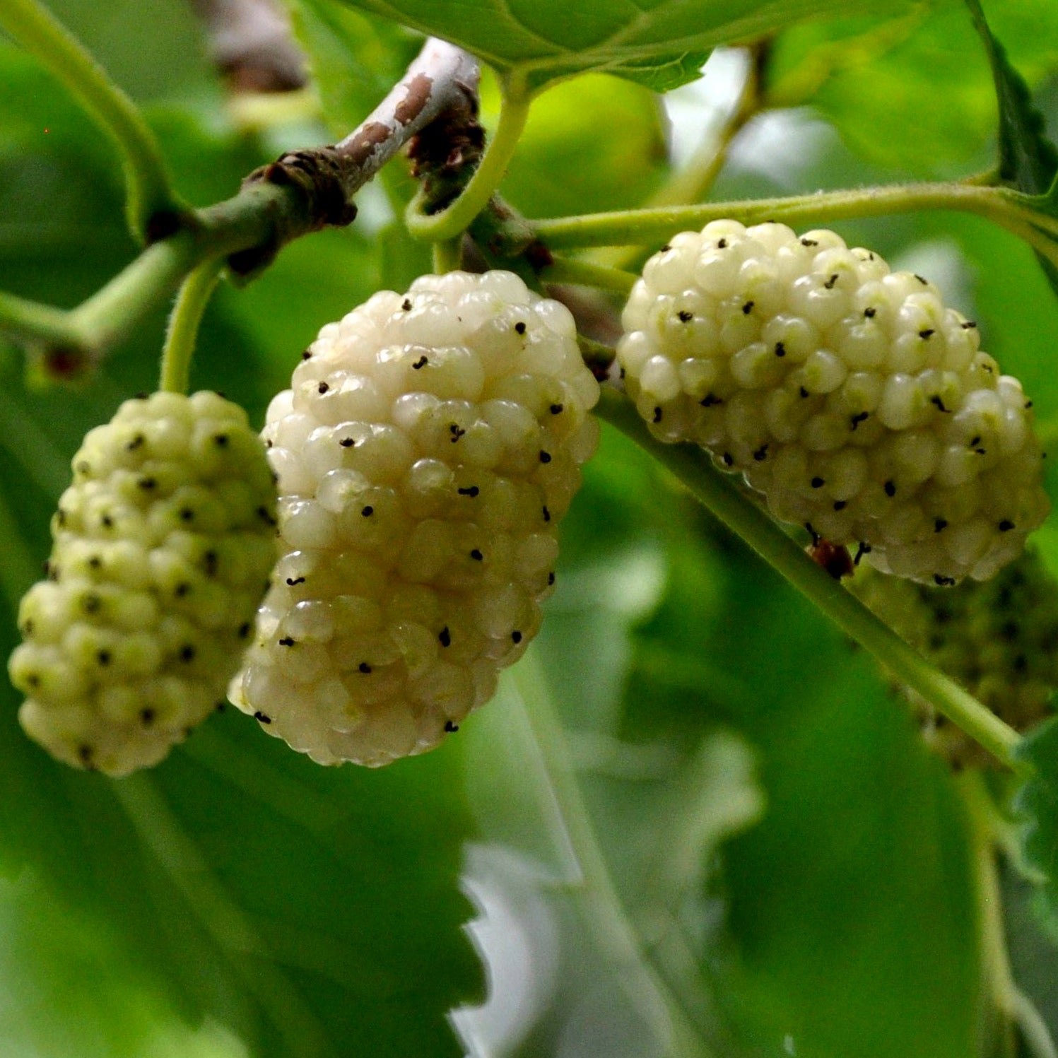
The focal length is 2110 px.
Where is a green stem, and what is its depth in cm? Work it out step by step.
Location: (801, 212)
Edge pixels: (534, 229), (1051, 220)
Size in pixels = √((1051 − 534)² + (229 − 220)²) = 517 px
True size ≈ 2.6 cm
Distance from the camera = focal length × true size / size in pixels = 2110 × 2.6 / 517 = 10.6 cm
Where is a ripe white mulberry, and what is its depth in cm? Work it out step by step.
Location: (417, 512)
Edge pixels: (328, 762), (497, 271)
Size in pixels = √((497 − 328)² + (762 − 271)²) = 519 px
True size ≈ 2.3 cm
Distance from the camera = focal length × true size / size in pixels = 2110 × 2.3 / 519 = 9.4 cm
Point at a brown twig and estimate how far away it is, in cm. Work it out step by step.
Location: (364, 148)
Edge pixels: (229, 263), (472, 59)
Size in pixels = √((472 − 229)² + (263 − 59)²) = 317 px
True size ≈ 1.5 cm
Distance from the camera = focal length × true size / size in pixels = 2110 × 1.5 / 317 = 10.0 cm
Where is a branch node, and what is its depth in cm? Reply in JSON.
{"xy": [311, 206], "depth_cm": 9.6}
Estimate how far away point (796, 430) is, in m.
0.10
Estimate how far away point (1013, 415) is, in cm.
9.9
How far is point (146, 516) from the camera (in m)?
0.08
